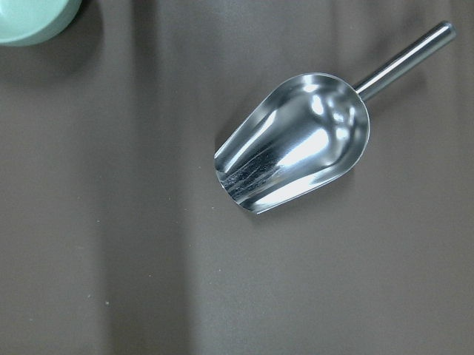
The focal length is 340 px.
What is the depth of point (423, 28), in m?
0.336
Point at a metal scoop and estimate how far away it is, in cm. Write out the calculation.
Pixel: (305, 136)
Endpoints: (304, 74), (368, 138)
Apparent size = √((368 − 304)² + (138 − 74)²) = 91 px
Real size ≈ 7.9 cm
Distance = focal length × real size / apparent size = 340 × 7.9 / 91 = 29.5 cm
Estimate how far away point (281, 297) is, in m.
0.343
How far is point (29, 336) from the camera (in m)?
0.344
